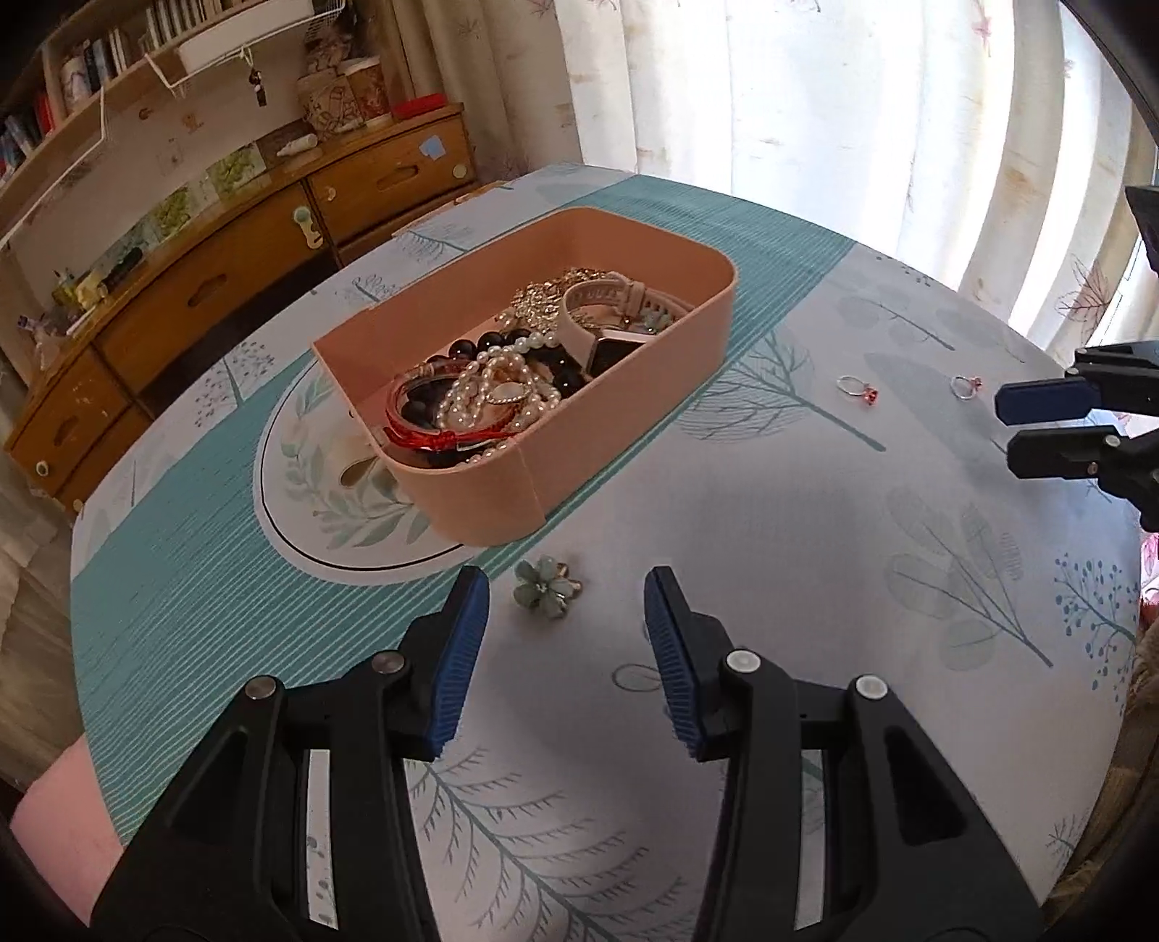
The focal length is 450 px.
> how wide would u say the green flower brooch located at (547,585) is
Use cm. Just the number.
2.2
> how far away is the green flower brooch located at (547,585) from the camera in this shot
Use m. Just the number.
0.148
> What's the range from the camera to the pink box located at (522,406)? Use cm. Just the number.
17.6
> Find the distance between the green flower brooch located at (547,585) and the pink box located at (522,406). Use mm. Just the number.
71
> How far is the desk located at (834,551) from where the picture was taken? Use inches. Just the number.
5.6
